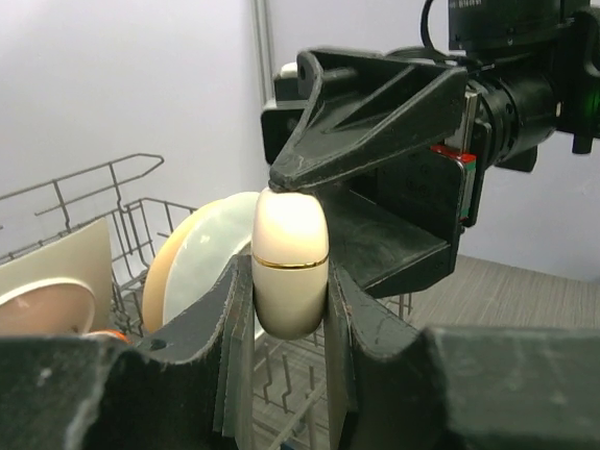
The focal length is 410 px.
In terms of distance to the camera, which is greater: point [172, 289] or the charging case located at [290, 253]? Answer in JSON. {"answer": "point [172, 289]"}
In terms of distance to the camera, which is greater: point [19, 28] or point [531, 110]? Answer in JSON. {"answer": "point [19, 28]"}
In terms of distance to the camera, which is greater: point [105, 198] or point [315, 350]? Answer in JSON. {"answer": "point [105, 198]"}
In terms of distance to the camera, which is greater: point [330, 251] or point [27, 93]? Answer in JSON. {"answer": "point [27, 93]"}
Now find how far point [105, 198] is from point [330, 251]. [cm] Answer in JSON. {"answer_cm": 63.7}
